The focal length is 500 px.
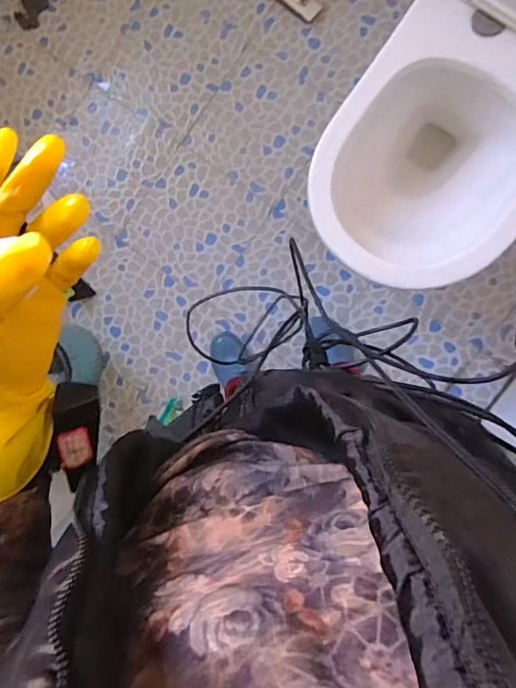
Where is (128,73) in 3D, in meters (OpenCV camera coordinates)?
(-0.330, -0.695, 1.171)

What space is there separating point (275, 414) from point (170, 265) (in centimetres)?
98.7

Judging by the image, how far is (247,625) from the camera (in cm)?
20.6

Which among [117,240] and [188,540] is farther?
[117,240]

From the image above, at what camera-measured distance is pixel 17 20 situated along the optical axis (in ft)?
3.737

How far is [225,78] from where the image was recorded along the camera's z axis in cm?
115.9

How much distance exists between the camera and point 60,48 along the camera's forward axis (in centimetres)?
115.4

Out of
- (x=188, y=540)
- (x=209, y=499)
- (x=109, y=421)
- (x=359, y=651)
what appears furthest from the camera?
(x=109, y=421)

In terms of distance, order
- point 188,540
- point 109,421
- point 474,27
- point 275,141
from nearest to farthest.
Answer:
point 188,540 < point 474,27 < point 275,141 < point 109,421

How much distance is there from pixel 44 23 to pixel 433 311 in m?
1.217

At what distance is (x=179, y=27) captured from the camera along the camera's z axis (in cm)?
113.7

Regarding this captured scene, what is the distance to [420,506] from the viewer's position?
0.593ft

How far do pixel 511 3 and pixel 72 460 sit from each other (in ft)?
2.772

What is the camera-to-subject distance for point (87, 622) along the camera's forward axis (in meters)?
0.197

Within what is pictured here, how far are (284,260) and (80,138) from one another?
61.9 centimetres

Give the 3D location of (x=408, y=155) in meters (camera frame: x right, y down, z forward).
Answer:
(0.300, -0.385, 1.005)

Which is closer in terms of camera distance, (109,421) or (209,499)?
(209,499)

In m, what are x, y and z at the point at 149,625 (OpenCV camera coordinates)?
(-0.047, 0.115, 0.223)

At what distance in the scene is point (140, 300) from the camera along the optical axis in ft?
4.134

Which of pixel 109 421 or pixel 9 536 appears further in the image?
pixel 109 421

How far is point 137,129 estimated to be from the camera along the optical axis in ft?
3.945

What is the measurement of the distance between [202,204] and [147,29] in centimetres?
46.3

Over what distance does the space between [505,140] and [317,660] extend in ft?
3.053
